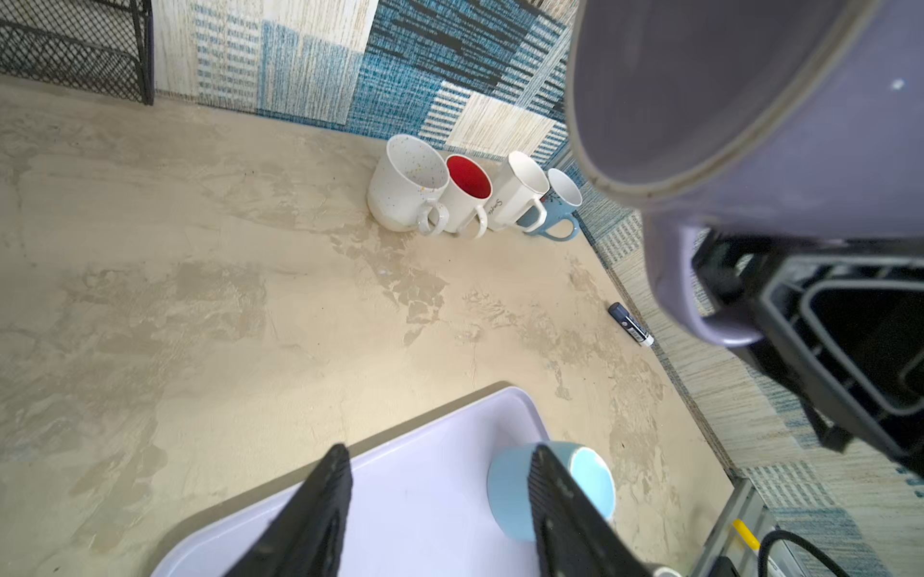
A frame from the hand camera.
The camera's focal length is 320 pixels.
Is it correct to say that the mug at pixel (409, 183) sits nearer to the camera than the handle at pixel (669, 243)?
no

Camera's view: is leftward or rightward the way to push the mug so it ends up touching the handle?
rightward

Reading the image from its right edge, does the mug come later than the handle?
yes

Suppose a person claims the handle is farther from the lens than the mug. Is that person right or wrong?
wrong

